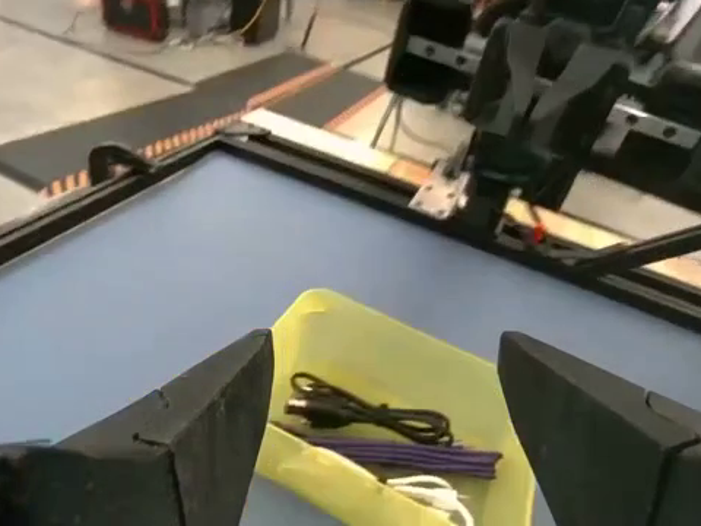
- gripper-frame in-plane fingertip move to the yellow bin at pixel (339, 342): Left 1.6 centimetres / down 13.3 centimetres
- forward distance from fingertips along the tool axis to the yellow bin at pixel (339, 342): 24.4 centimetres
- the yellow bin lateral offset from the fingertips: Left 1.6 centimetres
